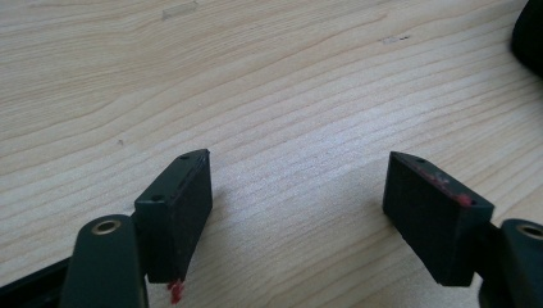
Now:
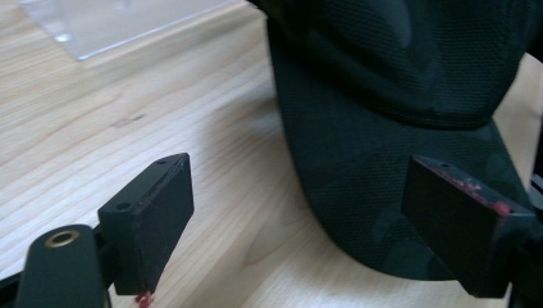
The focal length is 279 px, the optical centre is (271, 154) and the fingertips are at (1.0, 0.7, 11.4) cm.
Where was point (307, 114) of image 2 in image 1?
out of view
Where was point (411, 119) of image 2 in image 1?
out of view
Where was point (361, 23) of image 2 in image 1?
out of view
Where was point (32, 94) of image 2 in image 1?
[309, 6]
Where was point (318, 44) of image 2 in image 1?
out of view
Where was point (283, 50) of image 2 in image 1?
out of view
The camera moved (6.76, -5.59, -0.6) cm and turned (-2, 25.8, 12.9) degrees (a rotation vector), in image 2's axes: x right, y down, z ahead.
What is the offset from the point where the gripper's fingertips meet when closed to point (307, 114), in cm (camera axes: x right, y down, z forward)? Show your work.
In image 1: out of view, so can't triangulate
Estimated depth ~ 14.5 cm
Right of the camera = (x - centre x) * depth / focal length = (307 - 271) * 14.5 / 279 = 1.9 cm
Down from the camera = (y - centre y) * depth / focal length = (114 - 154) * 14.5 / 279 = -2.1 cm
Offset = (right, down, depth) - fingertips = (1.9, -2.1, 14.5) - (1.0, 0.7, 11.4) = (0.9, -2.8, 3.1) cm
Between the fingers? no
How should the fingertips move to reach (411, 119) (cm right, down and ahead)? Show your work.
In image 1: out of view, so can't triangulate
Estimated depth ~ 14.1 cm
Right of the camera = (x - centre x) * depth / focal length = (411 - 271) * 14.1 / 279 = 7.1 cm
Down from the camera = (y - centre y) * depth / focal length = (119 - 154) * 14.1 / 279 = -1.8 cm
Offset = (right, down, depth) - fingertips = (7.1, -1.8, 14.1) - (1.0, 0.7, 11.4) = (6.1, -2.5, 2.7) cm
Between the fingers? no
